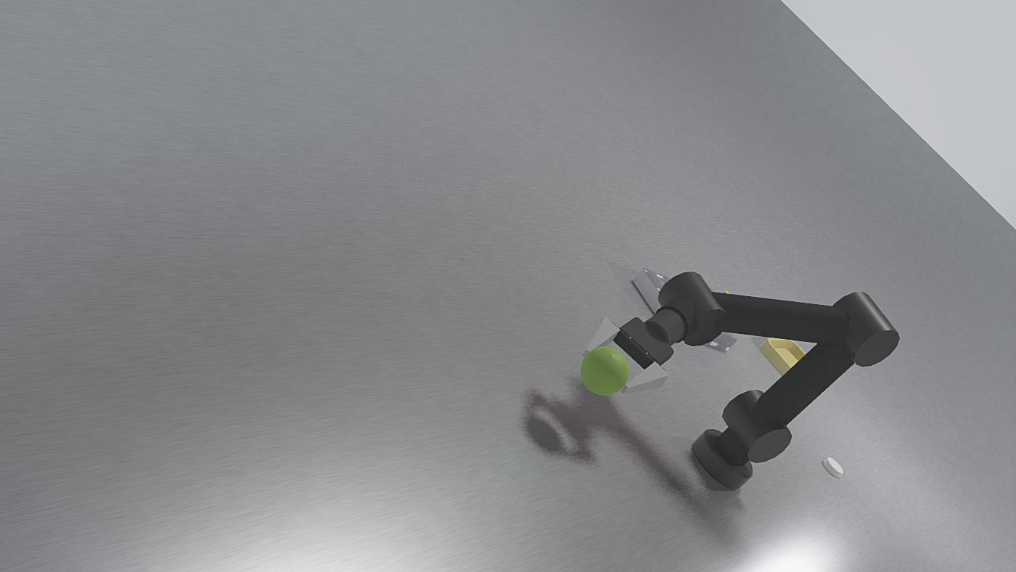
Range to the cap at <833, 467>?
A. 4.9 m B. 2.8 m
B. 2.8 m
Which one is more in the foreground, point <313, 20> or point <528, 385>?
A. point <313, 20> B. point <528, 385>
B. point <528, 385>
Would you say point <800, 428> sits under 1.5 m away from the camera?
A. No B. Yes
A. No
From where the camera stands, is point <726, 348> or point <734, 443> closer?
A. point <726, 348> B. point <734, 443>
B. point <734, 443>
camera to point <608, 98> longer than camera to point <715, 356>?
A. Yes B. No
A. Yes
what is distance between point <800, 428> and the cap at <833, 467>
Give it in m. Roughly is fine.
0.1 m
